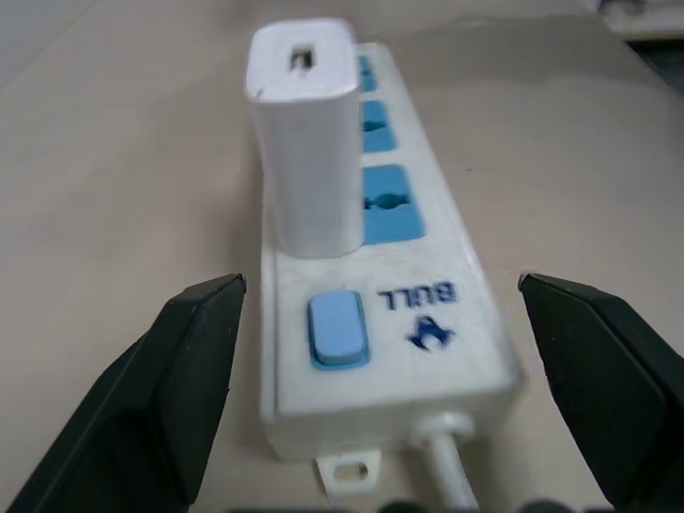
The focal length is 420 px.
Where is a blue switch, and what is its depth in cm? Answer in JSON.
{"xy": [335, 328], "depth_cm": 8.7}
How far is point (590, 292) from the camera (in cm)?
7.9
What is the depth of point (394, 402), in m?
0.081
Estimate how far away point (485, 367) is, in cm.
8.4
